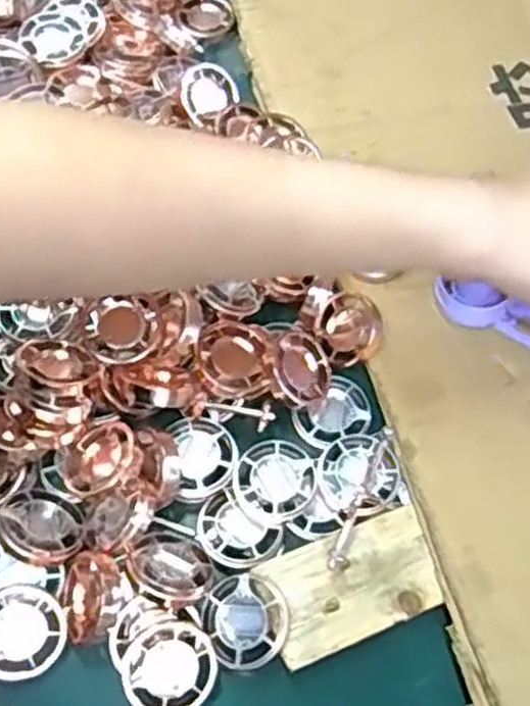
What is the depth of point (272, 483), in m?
0.383
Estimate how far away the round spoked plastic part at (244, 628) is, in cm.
35.6
